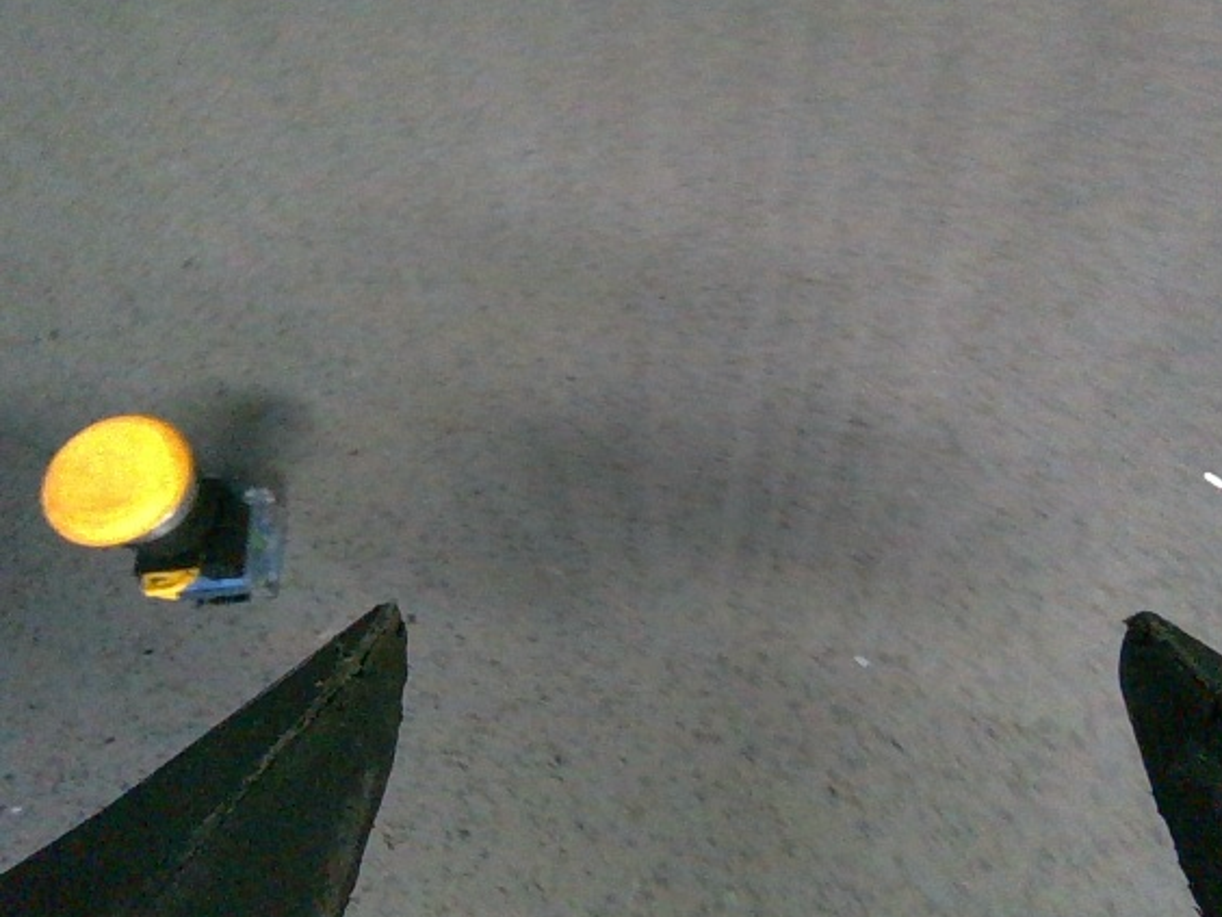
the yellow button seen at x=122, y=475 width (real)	3.8 centimetres
